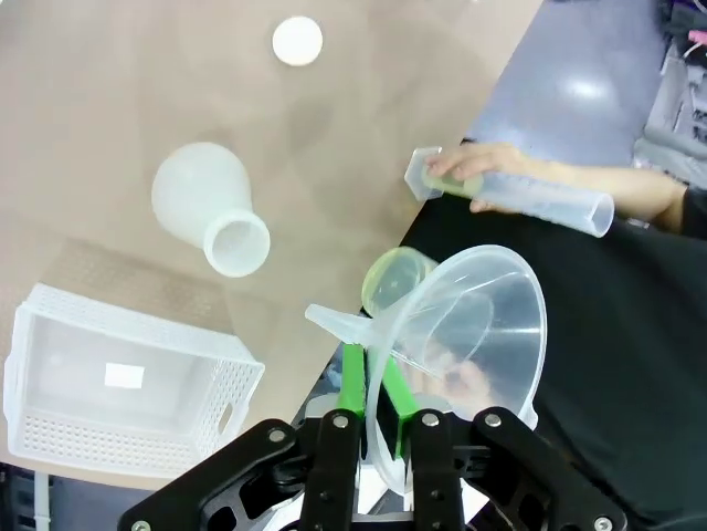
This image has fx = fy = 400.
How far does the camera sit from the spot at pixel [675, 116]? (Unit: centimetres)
287.7 centimetres
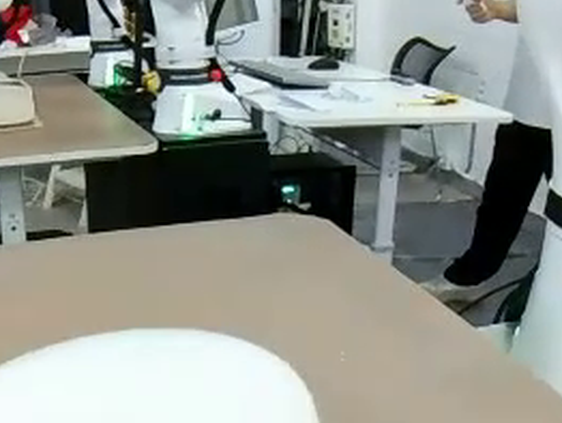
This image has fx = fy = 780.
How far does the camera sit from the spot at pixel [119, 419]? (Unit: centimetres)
11.2 centimetres
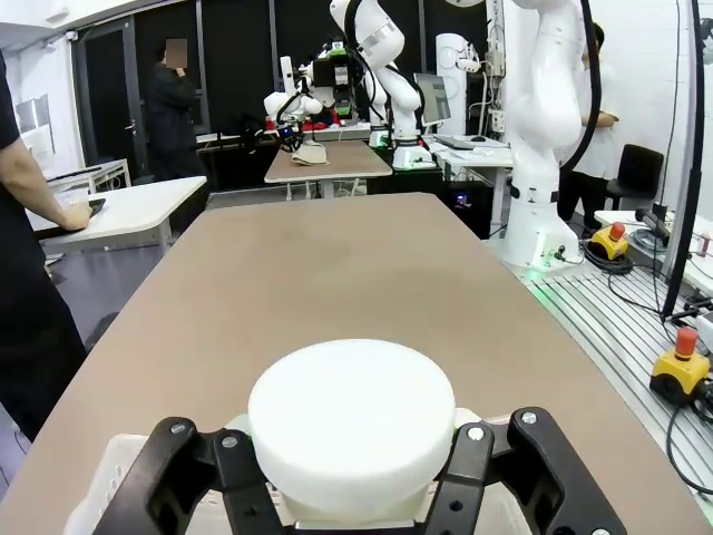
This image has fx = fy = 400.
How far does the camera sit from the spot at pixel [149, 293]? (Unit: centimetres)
57.2 centimetres
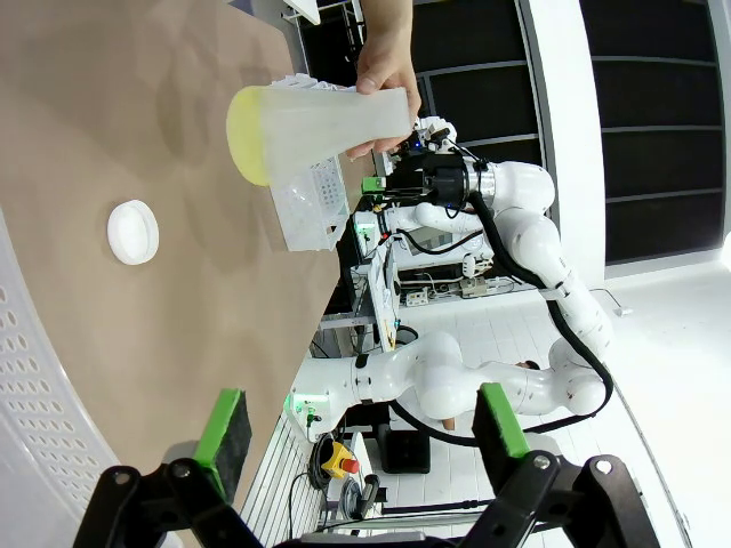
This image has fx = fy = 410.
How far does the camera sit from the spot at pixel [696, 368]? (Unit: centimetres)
273.5 centimetres
